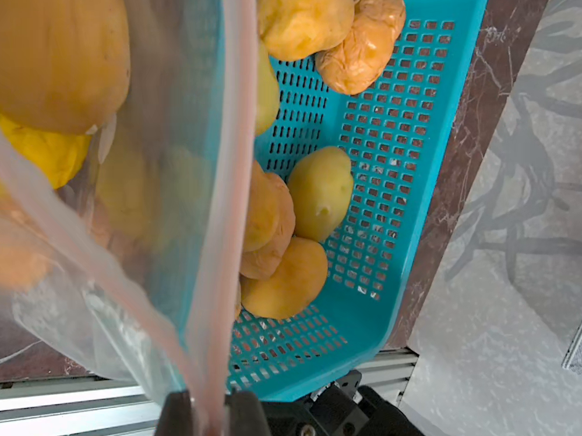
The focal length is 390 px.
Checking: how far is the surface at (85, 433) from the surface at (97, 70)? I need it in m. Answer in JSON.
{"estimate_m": 0.312}
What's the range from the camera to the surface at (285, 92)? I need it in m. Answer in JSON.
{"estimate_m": 0.363}
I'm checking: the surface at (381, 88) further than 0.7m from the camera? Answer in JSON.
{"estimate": false}
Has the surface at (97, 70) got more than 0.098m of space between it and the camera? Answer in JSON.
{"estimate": true}
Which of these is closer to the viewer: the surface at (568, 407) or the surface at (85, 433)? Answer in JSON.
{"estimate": "surface at (85, 433)"}
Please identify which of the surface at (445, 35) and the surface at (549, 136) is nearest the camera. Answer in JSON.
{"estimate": "surface at (445, 35)"}
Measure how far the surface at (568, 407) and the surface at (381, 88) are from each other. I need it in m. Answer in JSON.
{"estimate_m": 0.591}
